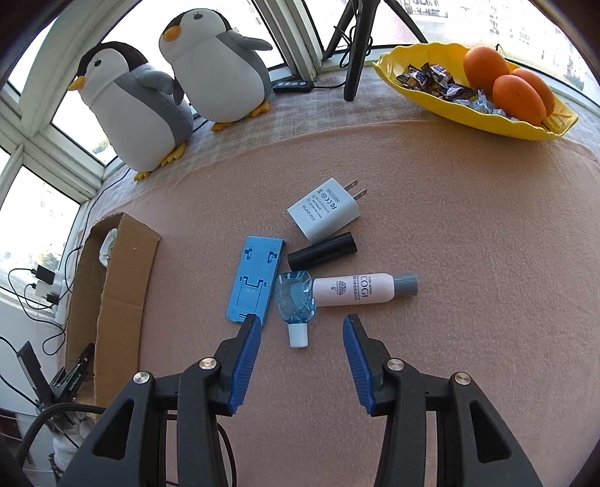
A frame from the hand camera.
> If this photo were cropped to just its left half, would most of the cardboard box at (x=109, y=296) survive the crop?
Yes.
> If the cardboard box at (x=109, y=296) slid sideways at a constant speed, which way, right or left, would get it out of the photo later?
Right.
